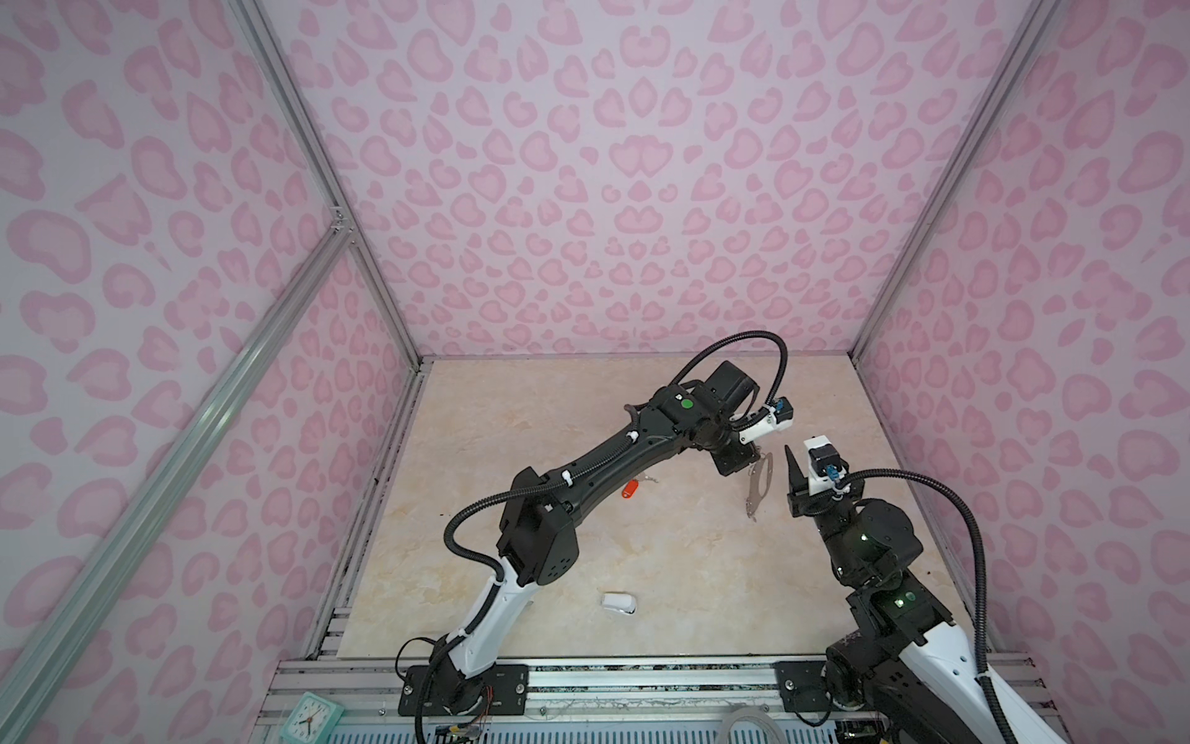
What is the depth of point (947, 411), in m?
0.95
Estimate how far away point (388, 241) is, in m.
1.00
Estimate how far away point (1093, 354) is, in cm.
67.0
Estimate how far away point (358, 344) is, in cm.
102.2
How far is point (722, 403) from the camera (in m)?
0.65
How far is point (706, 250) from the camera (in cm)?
103.2
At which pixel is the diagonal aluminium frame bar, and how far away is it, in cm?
(323, 256), 85.5 cm
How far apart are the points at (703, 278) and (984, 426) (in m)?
0.62
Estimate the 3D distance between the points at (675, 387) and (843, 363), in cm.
79.1
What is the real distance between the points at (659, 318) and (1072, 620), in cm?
91.6
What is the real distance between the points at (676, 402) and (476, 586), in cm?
53.8
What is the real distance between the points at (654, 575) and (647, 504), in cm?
14.4
